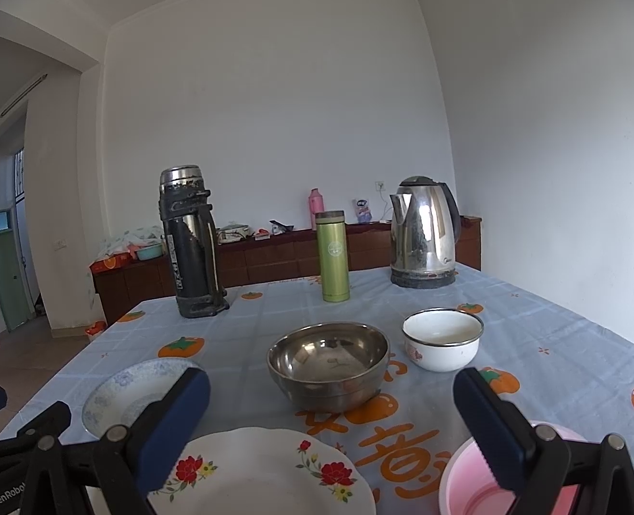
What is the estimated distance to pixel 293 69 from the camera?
2425mm

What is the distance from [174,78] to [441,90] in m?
2.717

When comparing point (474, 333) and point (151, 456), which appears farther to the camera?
point (474, 333)

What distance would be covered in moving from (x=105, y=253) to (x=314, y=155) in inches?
84.80

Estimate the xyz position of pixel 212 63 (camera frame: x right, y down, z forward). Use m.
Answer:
(-1.056, -1.975, 2.359)

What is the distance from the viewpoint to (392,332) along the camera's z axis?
17.00 inches

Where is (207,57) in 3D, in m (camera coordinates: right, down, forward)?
(-1.122, -2.060, 2.340)

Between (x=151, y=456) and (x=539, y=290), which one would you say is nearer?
(x=151, y=456)

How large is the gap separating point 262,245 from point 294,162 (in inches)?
33.15

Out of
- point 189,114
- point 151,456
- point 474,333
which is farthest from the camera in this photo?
point 189,114

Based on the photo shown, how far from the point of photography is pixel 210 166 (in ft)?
8.351

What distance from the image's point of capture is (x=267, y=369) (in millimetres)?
374

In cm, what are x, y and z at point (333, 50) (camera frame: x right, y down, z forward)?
(13.1, -207.3, 239.9)

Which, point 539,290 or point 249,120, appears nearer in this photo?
point 539,290

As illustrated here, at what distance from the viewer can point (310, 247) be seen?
2336mm

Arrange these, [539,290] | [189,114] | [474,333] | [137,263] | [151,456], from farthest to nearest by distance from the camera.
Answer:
1. [189,114]
2. [137,263]
3. [539,290]
4. [474,333]
5. [151,456]

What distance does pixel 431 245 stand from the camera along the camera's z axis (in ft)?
2.047

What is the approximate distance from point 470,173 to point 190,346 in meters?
2.656

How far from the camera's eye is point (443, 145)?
8.559 feet

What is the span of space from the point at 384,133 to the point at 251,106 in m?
1.265

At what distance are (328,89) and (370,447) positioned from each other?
2870mm

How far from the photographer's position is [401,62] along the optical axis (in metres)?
2.441

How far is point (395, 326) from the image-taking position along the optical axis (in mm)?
453
